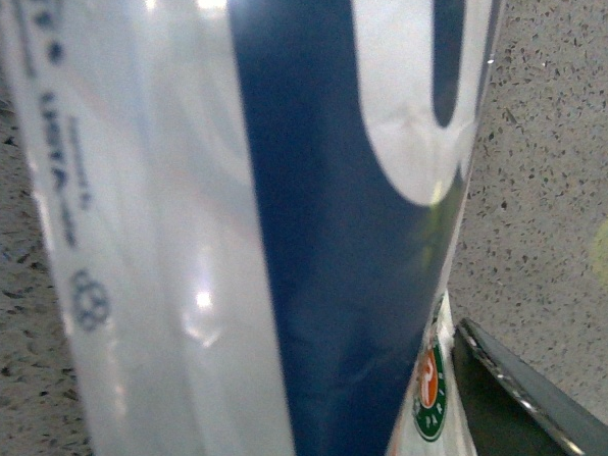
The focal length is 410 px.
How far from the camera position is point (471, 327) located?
89 millimetres

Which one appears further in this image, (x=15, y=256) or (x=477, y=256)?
(x=477, y=256)

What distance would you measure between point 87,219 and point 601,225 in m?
0.187

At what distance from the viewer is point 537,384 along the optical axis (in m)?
0.071

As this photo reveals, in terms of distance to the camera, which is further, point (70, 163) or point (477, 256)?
point (477, 256)

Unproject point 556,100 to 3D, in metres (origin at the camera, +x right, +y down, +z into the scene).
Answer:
(0.091, -0.046, 0.145)

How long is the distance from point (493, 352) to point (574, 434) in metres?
0.021

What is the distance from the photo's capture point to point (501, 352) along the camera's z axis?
79 millimetres

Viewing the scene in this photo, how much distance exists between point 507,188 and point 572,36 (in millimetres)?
60

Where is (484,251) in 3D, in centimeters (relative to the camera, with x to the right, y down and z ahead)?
(6.4, 0.8, 14.3)

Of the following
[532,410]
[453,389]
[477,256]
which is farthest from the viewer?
[477,256]

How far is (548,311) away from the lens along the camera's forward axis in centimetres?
16.1

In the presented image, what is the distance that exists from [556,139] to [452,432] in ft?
0.374

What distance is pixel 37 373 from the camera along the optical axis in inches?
3.92

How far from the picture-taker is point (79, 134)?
8.1cm

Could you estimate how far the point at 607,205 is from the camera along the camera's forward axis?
0.165m

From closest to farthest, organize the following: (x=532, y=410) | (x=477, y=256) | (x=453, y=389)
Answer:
(x=532, y=410), (x=453, y=389), (x=477, y=256)

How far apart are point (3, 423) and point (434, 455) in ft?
0.340

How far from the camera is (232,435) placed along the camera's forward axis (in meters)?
0.078

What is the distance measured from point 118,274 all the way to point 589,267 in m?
0.178

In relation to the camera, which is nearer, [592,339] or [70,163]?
[70,163]

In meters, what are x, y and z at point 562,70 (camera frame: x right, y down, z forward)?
(0.093, -0.057, 0.144)

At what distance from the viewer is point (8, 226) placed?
9.2 centimetres
